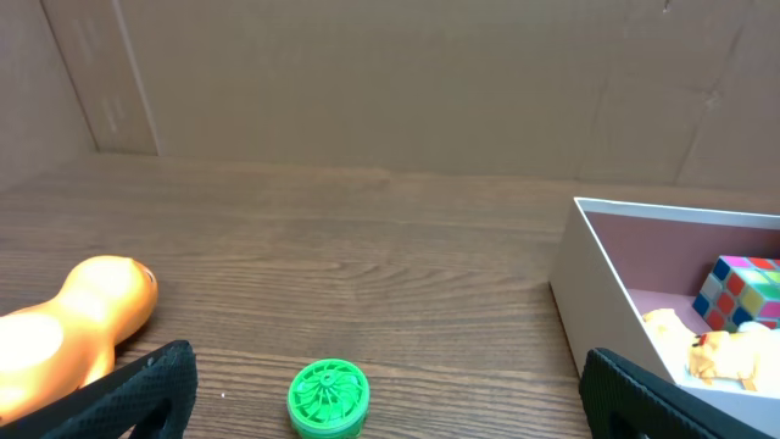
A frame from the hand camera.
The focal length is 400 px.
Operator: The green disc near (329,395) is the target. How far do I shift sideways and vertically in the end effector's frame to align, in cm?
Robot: Go 3.8 cm left and 13.1 cm down.
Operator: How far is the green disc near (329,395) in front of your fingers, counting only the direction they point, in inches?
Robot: That'd be 3.9 in.
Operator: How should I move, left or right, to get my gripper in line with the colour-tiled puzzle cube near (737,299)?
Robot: I'd say right.
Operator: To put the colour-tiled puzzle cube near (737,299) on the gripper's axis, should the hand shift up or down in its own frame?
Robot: Move the gripper down.
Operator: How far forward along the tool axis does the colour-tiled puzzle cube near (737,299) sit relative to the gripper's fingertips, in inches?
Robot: About 6.6 in along the axis.
